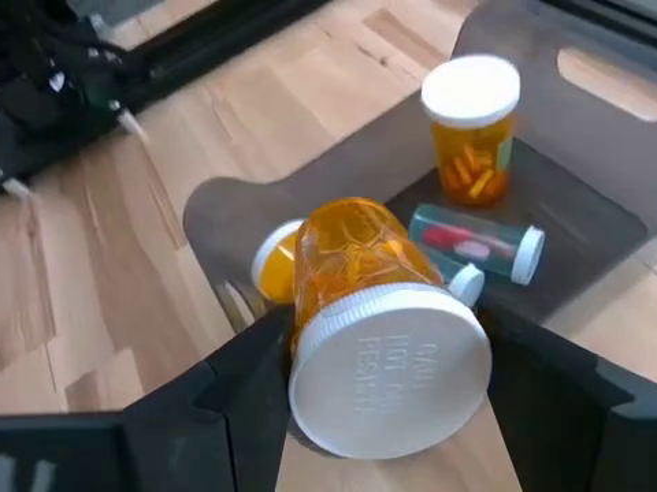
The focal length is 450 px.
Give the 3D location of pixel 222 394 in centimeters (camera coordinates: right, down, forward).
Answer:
(-1.5, 2.1, 6.4)

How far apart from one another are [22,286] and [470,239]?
31.0cm

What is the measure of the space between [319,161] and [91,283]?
0.619 ft

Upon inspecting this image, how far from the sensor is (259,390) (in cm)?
7.4

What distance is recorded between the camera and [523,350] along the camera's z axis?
79mm

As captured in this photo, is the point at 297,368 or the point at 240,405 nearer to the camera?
the point at 240,405

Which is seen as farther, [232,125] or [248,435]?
[232,125]

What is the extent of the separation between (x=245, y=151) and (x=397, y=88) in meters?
0.123

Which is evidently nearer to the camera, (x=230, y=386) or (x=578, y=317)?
(x=230, y=386)

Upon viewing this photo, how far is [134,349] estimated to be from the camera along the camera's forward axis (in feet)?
0.879

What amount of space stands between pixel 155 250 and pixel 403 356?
0.842ft

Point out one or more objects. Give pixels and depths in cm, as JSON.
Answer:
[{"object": "white cap", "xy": [390, 369], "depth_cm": 8.9}, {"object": "amber medicine bottle", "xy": [349, 253], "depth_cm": 10.7}, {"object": "upright amber bottle", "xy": [470, 116], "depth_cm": 19.8}]

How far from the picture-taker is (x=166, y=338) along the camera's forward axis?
0.872 ft

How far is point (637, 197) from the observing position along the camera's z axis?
20.9cm

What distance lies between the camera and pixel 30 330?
301 mm

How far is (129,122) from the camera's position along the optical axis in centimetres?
38.8

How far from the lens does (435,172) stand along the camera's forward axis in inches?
10.51

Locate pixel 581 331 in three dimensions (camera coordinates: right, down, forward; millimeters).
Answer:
(118, 40, 200)
